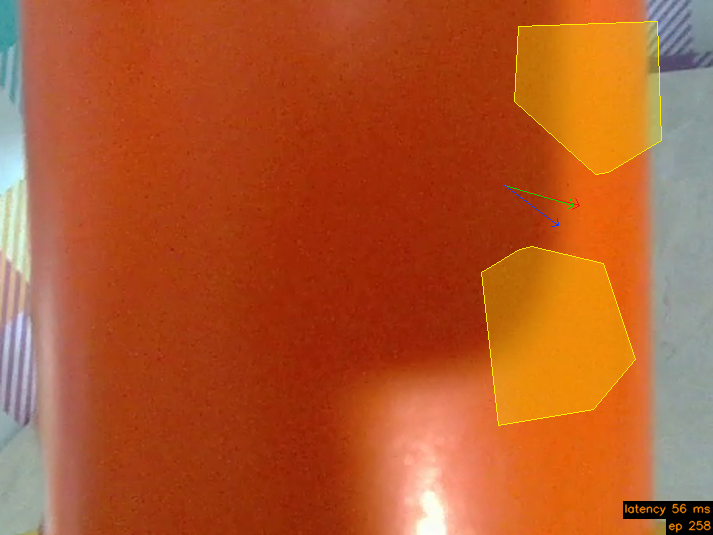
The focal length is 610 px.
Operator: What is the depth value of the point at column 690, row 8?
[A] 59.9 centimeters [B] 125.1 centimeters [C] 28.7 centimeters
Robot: A
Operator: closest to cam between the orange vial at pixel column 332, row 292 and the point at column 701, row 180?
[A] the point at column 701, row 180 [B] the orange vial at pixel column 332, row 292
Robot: B
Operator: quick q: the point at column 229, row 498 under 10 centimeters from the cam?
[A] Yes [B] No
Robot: A
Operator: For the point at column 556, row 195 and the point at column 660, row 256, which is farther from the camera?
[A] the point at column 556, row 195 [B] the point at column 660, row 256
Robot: B
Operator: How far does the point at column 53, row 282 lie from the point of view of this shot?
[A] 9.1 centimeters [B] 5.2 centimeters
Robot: B
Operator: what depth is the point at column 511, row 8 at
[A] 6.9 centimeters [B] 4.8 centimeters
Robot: B
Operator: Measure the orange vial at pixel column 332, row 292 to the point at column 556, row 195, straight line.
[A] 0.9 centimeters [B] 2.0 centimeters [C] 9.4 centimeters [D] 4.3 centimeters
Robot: B
